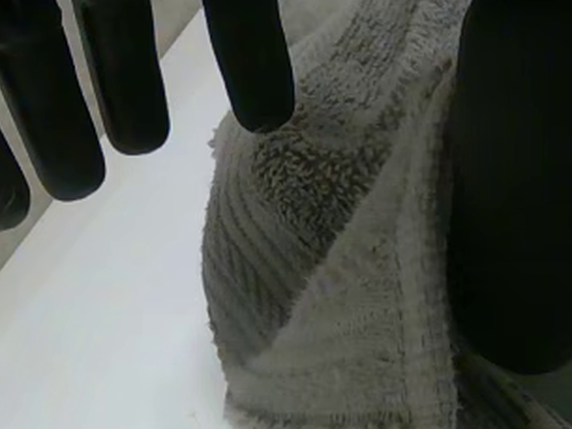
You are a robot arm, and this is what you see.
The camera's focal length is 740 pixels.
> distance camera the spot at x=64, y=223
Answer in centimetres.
58.1 cm
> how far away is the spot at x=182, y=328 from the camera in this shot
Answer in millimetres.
322 mm
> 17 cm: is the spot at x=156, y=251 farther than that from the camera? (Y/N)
Y
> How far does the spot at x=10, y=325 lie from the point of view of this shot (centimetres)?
52.8 cm
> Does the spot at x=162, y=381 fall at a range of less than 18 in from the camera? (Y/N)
Y
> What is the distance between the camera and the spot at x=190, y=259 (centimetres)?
36.1 cm
